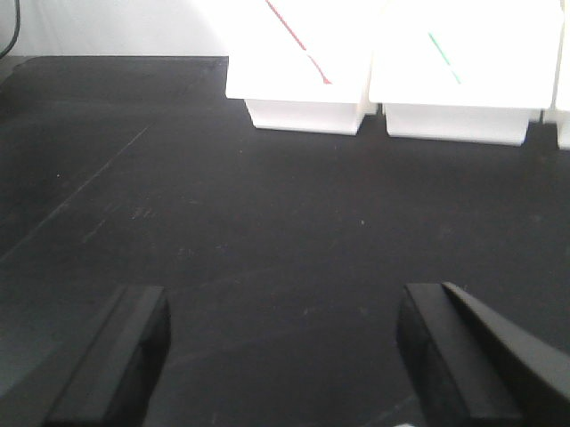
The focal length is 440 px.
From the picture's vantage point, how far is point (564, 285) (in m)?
0.296

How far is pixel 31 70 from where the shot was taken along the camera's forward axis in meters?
0.825

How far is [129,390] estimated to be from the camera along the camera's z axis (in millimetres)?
81

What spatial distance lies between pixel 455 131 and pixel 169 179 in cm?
29.5

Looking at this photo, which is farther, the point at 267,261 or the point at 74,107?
the point at 74,107

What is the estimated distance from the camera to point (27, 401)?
0.231 feet

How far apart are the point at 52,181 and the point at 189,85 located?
0.247 metres

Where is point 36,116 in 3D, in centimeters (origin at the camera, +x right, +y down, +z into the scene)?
(-36.8, -12.5, 65.5)

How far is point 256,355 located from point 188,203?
18.8 cm

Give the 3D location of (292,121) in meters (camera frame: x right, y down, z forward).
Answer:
(0.008, -0.089, 0.494)

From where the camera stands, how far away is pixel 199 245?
0.381m

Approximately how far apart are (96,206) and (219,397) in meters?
0.261

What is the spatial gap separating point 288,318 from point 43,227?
27.8 centimetres

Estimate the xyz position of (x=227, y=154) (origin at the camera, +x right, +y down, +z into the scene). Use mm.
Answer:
(-64, -51, 489)

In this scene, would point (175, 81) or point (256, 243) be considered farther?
point (175, 81)

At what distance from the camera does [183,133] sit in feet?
1.777

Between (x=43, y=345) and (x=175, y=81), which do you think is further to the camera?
(x=175, y=81)

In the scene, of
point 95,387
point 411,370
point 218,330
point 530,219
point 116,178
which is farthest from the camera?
point 116,178

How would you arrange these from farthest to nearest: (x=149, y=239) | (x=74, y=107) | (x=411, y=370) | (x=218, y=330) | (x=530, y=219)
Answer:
(x=74, y=107) → (x=149, y=239) → (x=530, y=219) → (x=218, y=330) → (x=411, y=370)

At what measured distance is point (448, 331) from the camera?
0.089 m

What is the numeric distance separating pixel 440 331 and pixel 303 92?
0.381 meters

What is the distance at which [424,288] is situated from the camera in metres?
0.104

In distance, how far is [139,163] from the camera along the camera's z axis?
50.4 cm
